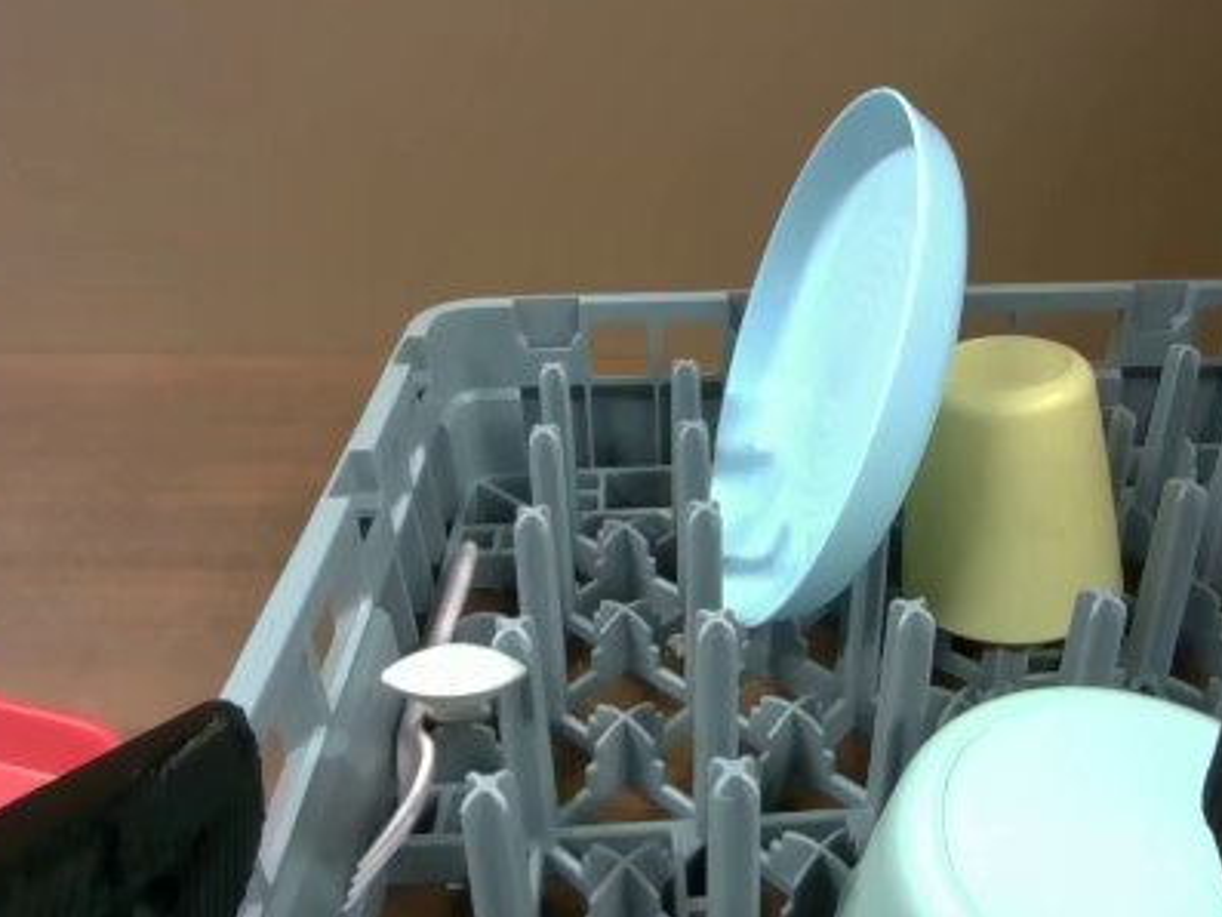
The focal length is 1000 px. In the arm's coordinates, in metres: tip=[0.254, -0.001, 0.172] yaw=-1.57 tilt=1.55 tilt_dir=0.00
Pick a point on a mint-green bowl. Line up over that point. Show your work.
Mint-green bowl: pixel (1057, 823)
Where the gripper would land: below the picture
Gap right in the picture ≈ 0.065 m
Gap up in the picture ≈ 0.072 m
Picture right, in the arm's axes = (cos(yaw), sin(yaw)) = (cos(-1.57), sin(-1.57)) = (0.001, -1.000)
Picture up, in the arm's axes = (-sin(yaw), cos(yaw)) = (1.000, 0.001)
Move = gap right · picture right + gap up · picture up = 0.065 · (0.001, -1.000) + 0.072 · (1.000, 0.001) = (0.072, -0.065) m
Goal = tip + move = (0.254, -0.001) + (0.072, -0.065) = (0.326, -0.066) m
Length of the move = √(0.072² + (-0.065)²) = 0.097 m
Lined up already (within 0.02 m)? 0.097 ≥ 0.02, so no
